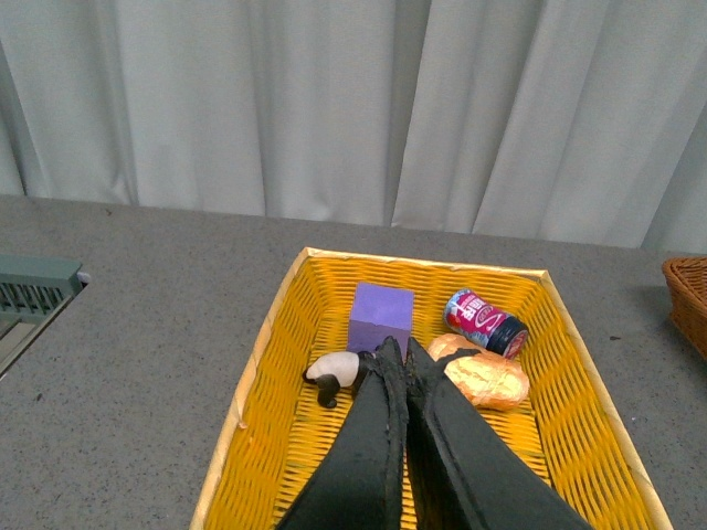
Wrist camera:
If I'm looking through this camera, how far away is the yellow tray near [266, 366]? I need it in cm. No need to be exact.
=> 38 centimeters or so.
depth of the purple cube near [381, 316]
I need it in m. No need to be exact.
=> Around 0.41 meters.
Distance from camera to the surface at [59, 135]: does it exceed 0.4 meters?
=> yes
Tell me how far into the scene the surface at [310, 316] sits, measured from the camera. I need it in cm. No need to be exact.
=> About 49 centimeters from the camera.
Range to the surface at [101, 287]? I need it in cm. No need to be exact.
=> Close to 54 centimeters.
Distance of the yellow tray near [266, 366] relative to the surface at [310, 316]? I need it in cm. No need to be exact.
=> Around 12 centimeters.
